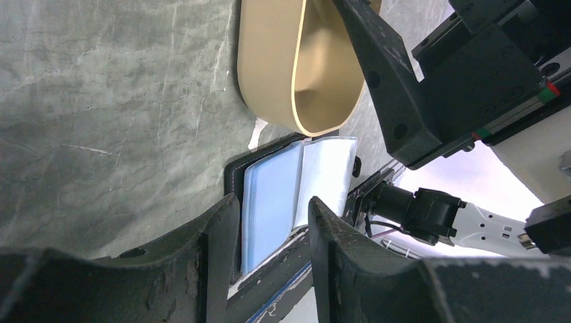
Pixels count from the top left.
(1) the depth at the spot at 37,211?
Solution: About 11cm
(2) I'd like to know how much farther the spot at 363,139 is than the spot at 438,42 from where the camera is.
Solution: About 23cm
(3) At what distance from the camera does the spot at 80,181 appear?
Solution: About 12cm
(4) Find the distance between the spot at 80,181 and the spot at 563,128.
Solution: About 19cm
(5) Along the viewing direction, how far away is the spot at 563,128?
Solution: About 11cm
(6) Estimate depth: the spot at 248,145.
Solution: About 20cm
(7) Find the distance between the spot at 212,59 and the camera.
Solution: About 15cm
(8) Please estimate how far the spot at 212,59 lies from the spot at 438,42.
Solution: About 13cm
